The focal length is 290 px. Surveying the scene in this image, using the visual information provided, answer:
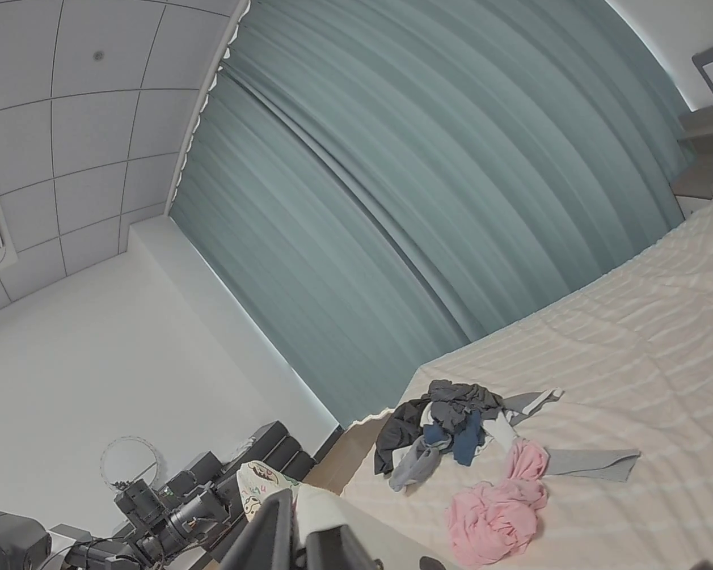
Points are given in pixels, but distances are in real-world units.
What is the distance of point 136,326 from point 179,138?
1.75m

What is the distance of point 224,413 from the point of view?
230.2 centimetres

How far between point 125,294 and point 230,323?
1.13 meters

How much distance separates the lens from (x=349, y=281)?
2.04 m

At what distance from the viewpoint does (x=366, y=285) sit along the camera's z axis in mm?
1990

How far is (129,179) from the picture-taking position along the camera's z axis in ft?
6.50

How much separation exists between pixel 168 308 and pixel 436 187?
2.55 meters

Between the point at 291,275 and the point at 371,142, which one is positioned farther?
the point at 291,275

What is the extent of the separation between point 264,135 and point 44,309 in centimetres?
245.6

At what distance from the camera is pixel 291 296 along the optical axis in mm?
2348

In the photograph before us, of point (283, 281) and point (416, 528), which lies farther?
point (283, 281)

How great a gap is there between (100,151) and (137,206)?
825 millimetres

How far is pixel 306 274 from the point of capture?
2.21 m

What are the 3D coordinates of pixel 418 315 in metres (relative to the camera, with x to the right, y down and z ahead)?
(0.397, 0.186, 1.881)

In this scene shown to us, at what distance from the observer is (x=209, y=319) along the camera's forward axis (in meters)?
2.41

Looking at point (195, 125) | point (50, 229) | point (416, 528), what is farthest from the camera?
point (195, 125)

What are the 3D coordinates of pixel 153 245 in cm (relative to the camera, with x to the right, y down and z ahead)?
(-192.0, -45.4, 242.5)

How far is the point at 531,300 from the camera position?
5.035ft

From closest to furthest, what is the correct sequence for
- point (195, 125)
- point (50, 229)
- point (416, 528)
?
point (416, 528)
point (50, 229)
point (195, 125)

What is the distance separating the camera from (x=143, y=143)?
6.061ft

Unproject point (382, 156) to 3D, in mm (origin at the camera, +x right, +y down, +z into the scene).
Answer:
(159, -720, 1648)

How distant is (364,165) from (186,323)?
2078mm
